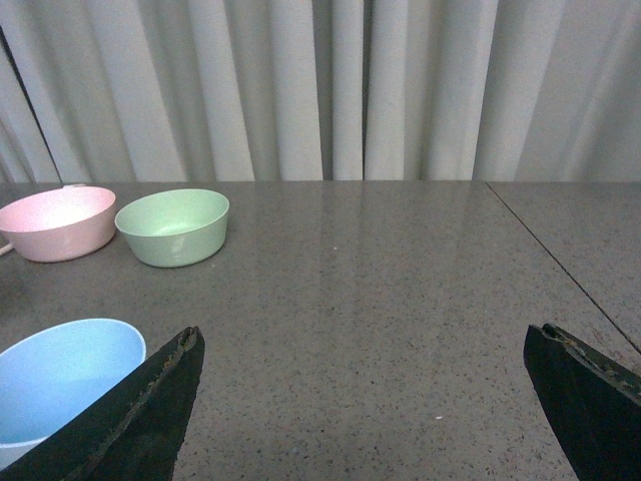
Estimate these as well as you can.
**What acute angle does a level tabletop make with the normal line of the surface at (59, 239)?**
about 14 deg

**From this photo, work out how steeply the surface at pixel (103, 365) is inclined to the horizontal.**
about 82 deg

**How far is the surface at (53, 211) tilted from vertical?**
about 26 deg

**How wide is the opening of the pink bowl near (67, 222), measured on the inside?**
about 0.109 meters

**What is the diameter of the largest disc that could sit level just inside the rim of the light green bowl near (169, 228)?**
about 0.116 meters

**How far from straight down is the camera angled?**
about 61 deg

